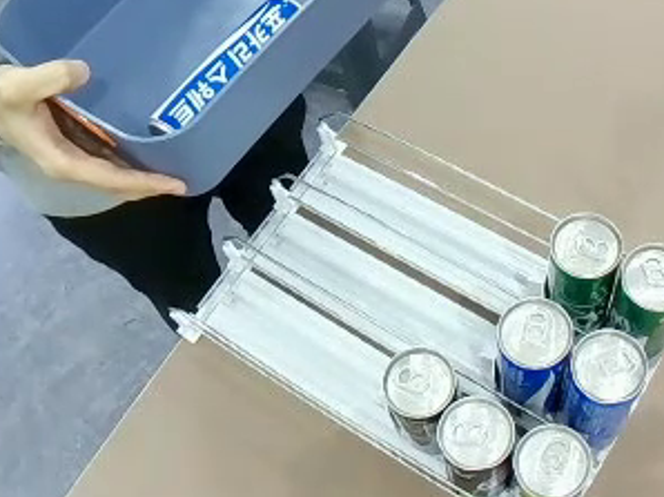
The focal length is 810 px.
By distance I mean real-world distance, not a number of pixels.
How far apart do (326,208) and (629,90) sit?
1.071 feet

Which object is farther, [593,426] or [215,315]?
[215,315]

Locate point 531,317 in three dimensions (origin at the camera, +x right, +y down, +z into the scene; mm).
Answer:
(134, 46, 528)

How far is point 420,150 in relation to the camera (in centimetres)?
76.9

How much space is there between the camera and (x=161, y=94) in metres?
0.61

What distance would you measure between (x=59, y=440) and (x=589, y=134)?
54.42 inches

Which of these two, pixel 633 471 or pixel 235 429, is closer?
pixel 633 471

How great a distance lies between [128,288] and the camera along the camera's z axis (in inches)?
72.00

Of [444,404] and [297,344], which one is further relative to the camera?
[297,344]

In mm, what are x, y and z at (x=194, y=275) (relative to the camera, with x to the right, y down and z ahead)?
(-182, 35, 1055)

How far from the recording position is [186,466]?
2.206 feet

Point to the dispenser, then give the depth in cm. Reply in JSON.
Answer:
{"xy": [373, 215], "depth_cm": 74.3}

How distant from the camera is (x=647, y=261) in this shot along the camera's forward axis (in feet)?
1.73

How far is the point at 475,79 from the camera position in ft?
2.62

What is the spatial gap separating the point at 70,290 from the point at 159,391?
4.073ft

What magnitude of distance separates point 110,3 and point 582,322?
1.509ft

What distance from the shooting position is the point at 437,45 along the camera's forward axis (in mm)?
826

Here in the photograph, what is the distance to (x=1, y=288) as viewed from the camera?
189.9 cm
